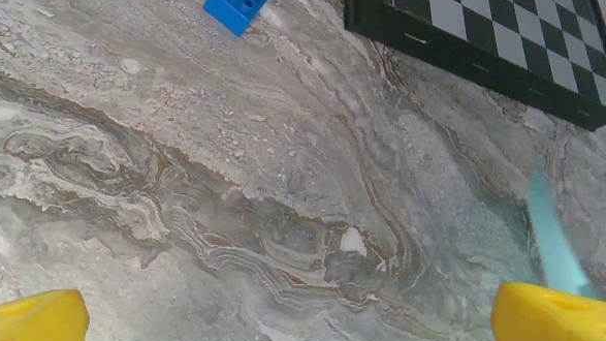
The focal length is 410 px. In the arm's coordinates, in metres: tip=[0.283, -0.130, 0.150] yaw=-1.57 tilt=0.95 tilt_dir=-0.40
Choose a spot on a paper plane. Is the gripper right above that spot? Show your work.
Paper plane: pixel (555, 243)
Going straight down, the gripper lands at: (158, 319)
Offset right in the picture ≈ 0.351 m
Offset up in the picture ≈ 0.068 m
Picture right, in the arm's axes = (cos(yaw), sin(yaw)) = (cos(-1.57), sin(-1.57)) = (0.001, -1.000)
Picture up, in the arm's axes = (-sin(yaw), cos(yaw)) = (1.000, 0.001)
Move = offset right × picture right + offset up × picture up = 0.351 × (0.001, -1.000) + 0.068 × (1.000, 0.001) = (0.068, -0.351) m
New position = tip + move = (0.283, -0.130) + (0.068, -0.351) = (0.351, -0.481) m
Distance to move = √(0.068² + (-0.351)²) = 0.358 m
Lined up (within 0.02 m)? 0.358 ≥ 0.02, so no
